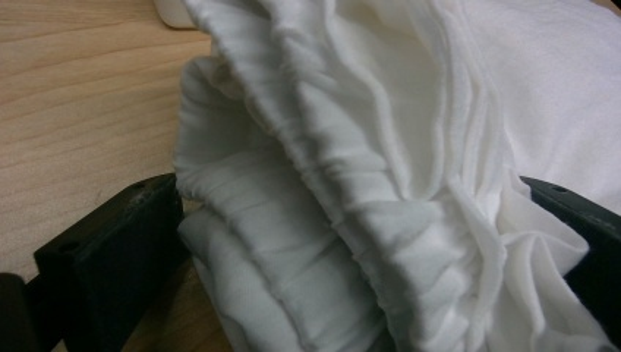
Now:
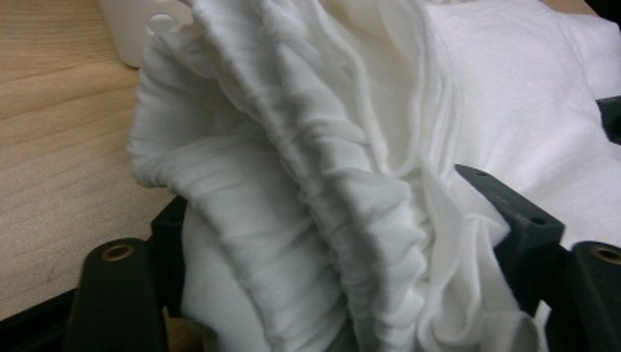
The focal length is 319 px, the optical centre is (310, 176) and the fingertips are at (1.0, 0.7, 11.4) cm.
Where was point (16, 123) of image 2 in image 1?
[68, 68]
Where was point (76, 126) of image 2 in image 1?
[121, 74]
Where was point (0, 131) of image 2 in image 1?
[54, 73]
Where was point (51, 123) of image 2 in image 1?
[99, 70]
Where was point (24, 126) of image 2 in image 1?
[74, 71]
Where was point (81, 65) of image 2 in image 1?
[124, 22]
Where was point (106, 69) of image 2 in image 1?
[146, 27]
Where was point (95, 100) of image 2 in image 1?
[137, 53]
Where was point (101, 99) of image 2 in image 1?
[142, 52]
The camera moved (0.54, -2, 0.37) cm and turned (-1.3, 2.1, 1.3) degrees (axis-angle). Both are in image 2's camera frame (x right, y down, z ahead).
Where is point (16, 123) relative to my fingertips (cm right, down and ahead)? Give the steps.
In image 1: (68, 68)
Lens distortion: small
Corrected for the turn = (68, 68) rotated by (1.3, -2.1, -1.3) degrees = (44, 62)
Disparity in y = 62 - 123 = -61 px
Pixels from centre = 62 - 176 = -114 px
Depth = (focal length * move down - pixels from centre * move ahead) / disparity = (319 * (-2) - (-114) * 0.37) / (-61) = (-638 - (-42.18)) / (-61) = -595.82 / (-61) = 9.8 cm
Right of the camera = (x - centre x) * depth / focal length = (16 - 310) * 9.8 / 319 = -9.0 cm
Down from the camera = (y - centre y) * depth / focal length = (123 - 176) * 9.8 / 319 = -1.6 cm
Offset = (right, down, depth) - fingertips = (-9.0, -1.6, 9.8) - (1.0, 0.7, 11.4) = (-10.0, -2.3, -1.6) cm
Would closing now pinch that exact spot? no
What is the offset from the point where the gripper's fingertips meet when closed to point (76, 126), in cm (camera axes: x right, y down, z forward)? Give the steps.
In image 1: (121, 74)
Lens distortion: small
Corrected for the turn = (121, 74) rotated by (1.3, -2.1, -1.3) degrees = (101, 68)
Disparity in y = 68 - 126 = -58 px
Pixels from centre = 68 - 176 = -108 px
Depth = (focal length * move down - pixels from centre * move ahead) / disparity = (319 * (-2) - (-108) * 0.37) / (-58) = (-638 - (-39.96)) / (-58) = -598.04 / (-58) = 10.3 cm
Right of the camera = (x - centre x) * depth / focal length = (76 - 310) * 10.3 / 319 = -7.6 cm
Down from the camera = (y - centre y) * depth / focal length = (126 - 176) * 10.3 / 319 = -1.6 cm
Offset = (right, down, depth) - fingertips = (-7.6, -1.6, 10.3) - (1.0, 0.7, 11.4) = (-8.6, -2.3, -1.1) cm
Would closing now pinch that exact spot? no
